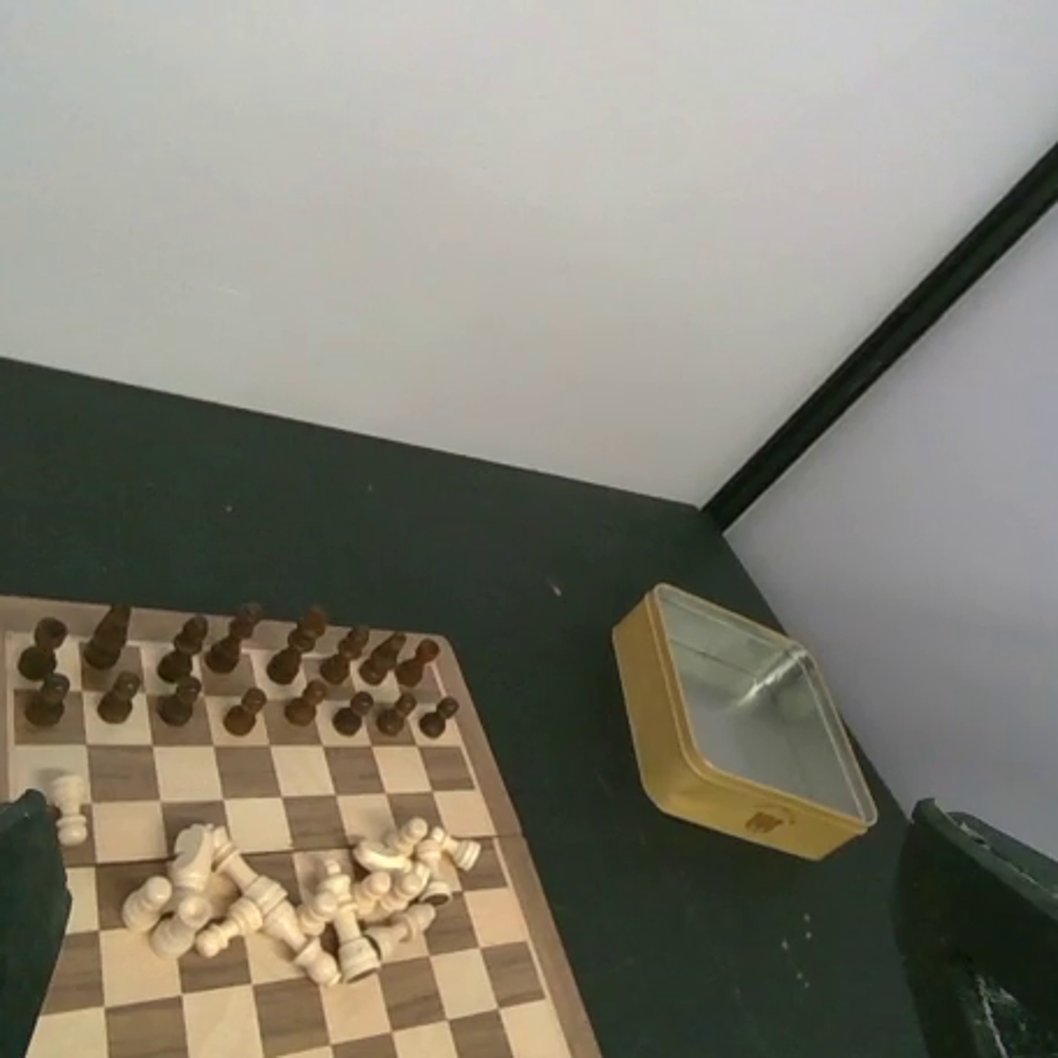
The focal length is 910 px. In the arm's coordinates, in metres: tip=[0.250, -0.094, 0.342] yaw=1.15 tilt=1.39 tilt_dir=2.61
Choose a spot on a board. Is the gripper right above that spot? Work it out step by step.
Board: at (469, 1008)
Where the gripper would land: below the picture
Offset right in the picture ≈ 0.176 m
Offset up in the picture ≈ 0.151 m
Picture right, in the arm's axes = (cos(yaw), sin(yaw)) = (cos(1.15), sin(1.15)) = (0.408, 0.913)
Picture up, in the arm's axes = (-sin(yaw), cos(yaw)) = (-0.913, 0.408)
Move = offset right * picture right + offset up * picture up = 0.176 * (0.408, 0.913) + 0.151 * (-0.913, 0.408) = (-0.066, 0.222) m
New position = tip + move = (0.250, -0.094) + (-0.066, 0.222) = (0.184, 0.128) m
Distance to move = sqrt((-0.066)^2 + 0.222^2) = 0.232 m
Lined up (within 0.02 m)? 0.232 >= 0.02, so no
